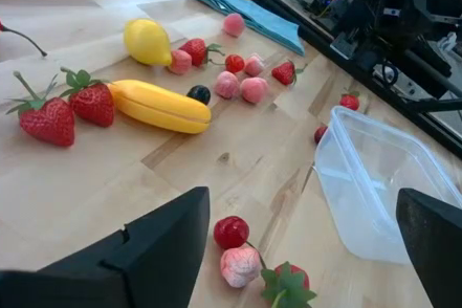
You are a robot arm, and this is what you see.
Sliding the red cherry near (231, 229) over to the banana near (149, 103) would move it in the image in this vertical direction: up.
Carrying the red cherry to the banana means a horizontal move to the left in the frame.
